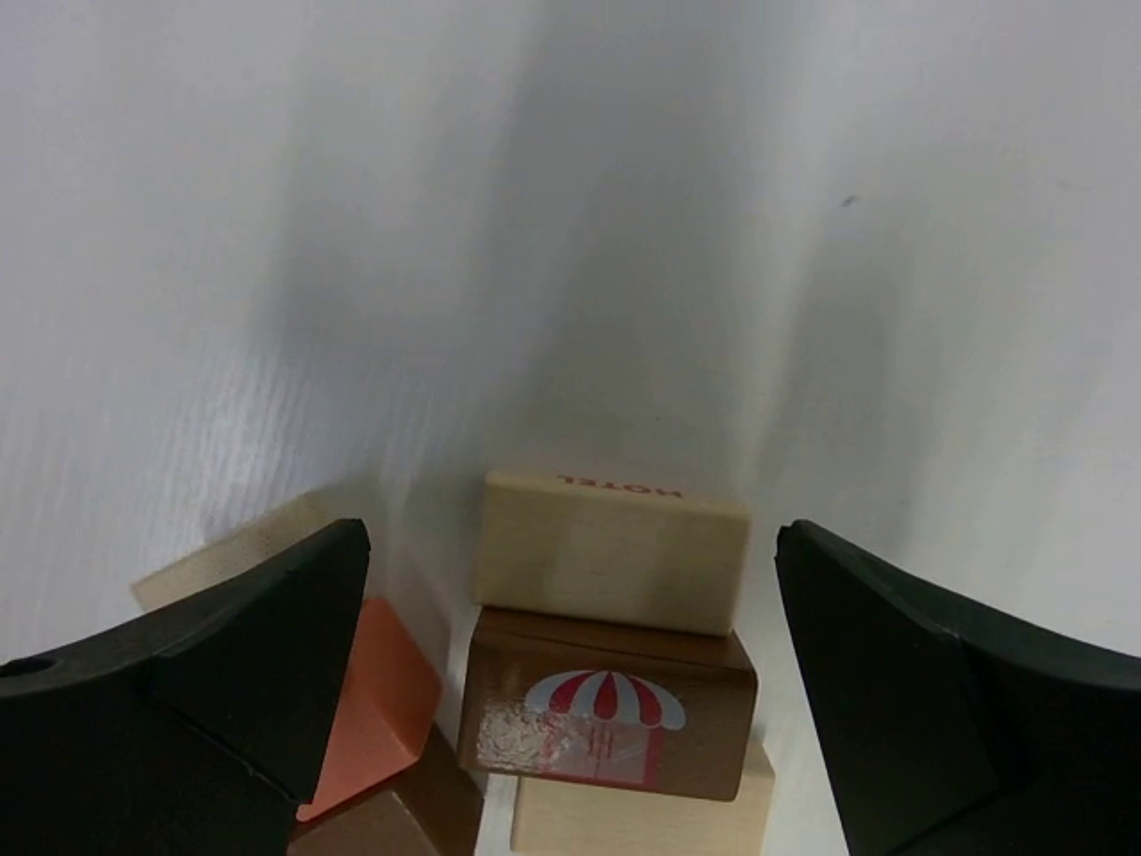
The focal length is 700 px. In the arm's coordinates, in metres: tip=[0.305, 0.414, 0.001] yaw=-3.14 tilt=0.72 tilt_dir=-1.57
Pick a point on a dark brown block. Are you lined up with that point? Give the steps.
Dark brown block: at (573, 699)
Where the gripper would land, going straight down: (570, 532)
Error right in the image ≈ 0.001 m
Error up in the image ≈ -0.031 m
Image right, in the arm's axes = (cos(yaw), sin(yaw)) = (cos(-3.14), sin(-3.14)) = (-1.000, -0.002)
Image up, in the arm's axes = (-sin(yaw), cos(yaw)) = (0.002, -1.000)
Move = error right × image right + error up × image up = 0.001 × (-1.000, -0.002) + (-0.031) × (0.002, -1.000) = (-0.001, 0.031) m
Target = tip + move = (0.305, 0.414) + (-0.001, 0.031) = (0.304, 0.445) m
Distance to move = √((-0.001)² + 0.031²) = 0.031 m
Lined up (within 0.02 m)? 0.031 ≥ 0.02, so no
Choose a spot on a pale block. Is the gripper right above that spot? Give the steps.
Pale block: at (573, 544)
Where the gripper would land, going straight down: (570, 532)
Error right in the image ≈ 0.001 m
Error up in the image ≈ -0.003 m
Image right, in the arm's axes = (cos(yaw), sin(yaw)) = (cos(-3.14), sin(-3.14)) = (-1.000, -0.002)
Image up, in the arm's axes = (-sin(yaw), cos(yaw)) = (0.002, -1.000)
Move = error right × image right + error up × image up = 0.001 × (-1.000, -0.002) + (-0.003) × (0.002, -1.000) = (-0.001, 0.003) m
Target = tip + move = (0.305, 0.414) + (-0.001, 0.003) = (0.304, 0.417) m
Distance to move = √((-0.001)² + 0.003²) = 0.003 m
Lined up (within 0.02 m)? 0.003 < 0.02, so yes
